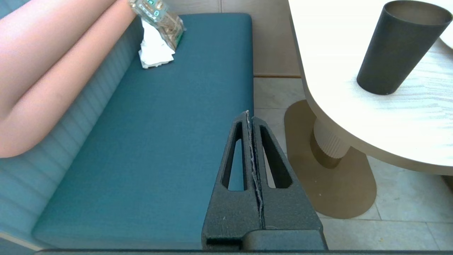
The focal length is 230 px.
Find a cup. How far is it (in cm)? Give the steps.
Position in the image: (400, 46)
Opposite edges: (376, 26), (419, 61)
Size in the image = sqrt((419 - 376)^2 + (61 - 26)^2) = 55 px
Actual size ≈ 7.5 cm
Distance from the camera = focal length * actual size / size in the image = 230 * 7.5 / 55 = 31.4 cm
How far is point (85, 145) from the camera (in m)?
0.687
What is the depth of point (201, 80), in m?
0.864
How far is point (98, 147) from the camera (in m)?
0.677
